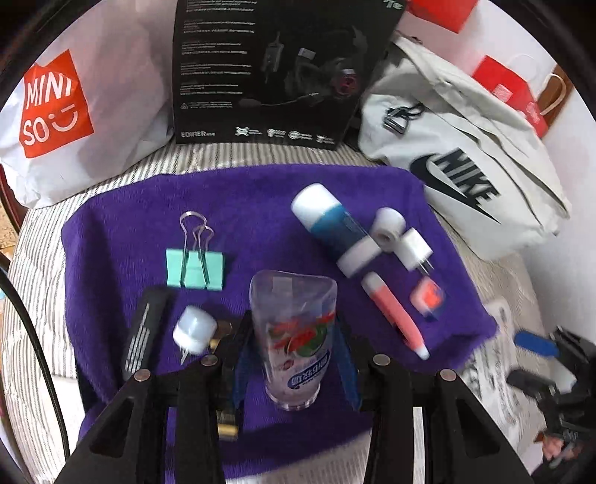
### depth check: the point at (187, 384) vs the point at (451, 260), which is farther
The point at (451, 260).

### depth check: the point at (212, 104) vs the point at (335, 388), which is farther
The point at (212, 104).

### depth check: the point at (109, 319) vs the point at (349, 210), which is farther
The point at (349, 210).

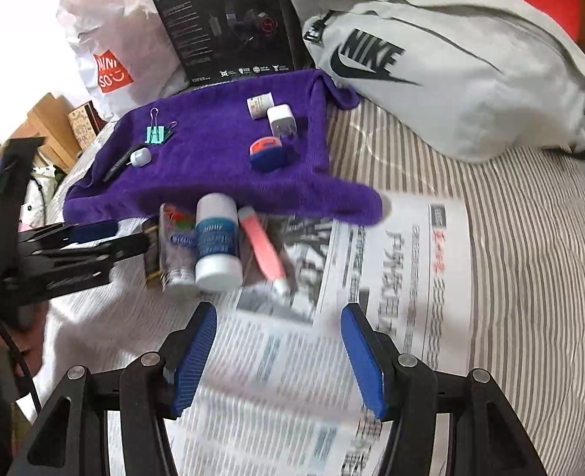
### depth check: the point at (330, 286) vs the point at (193, 333), which is farther
The point at (330, 286).

### depth check: the point at (112, 292) vs the point at (383, 400), which is farther
The point at (112, 292).

### depth check: the point at (341, 33) vs the point at (88, 70), which is farther
The point at (88, 70).

